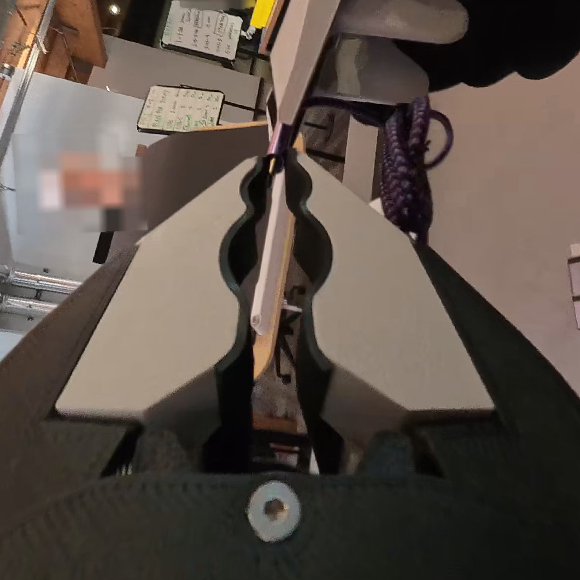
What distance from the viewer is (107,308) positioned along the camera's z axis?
0.081 meters

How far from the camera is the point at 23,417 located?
0.217 feet

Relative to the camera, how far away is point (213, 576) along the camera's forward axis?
0.167 feet

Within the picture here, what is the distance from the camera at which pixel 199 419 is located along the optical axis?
2.91 inches

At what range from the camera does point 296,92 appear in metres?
0.128

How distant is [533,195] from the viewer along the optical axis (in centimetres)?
36.9
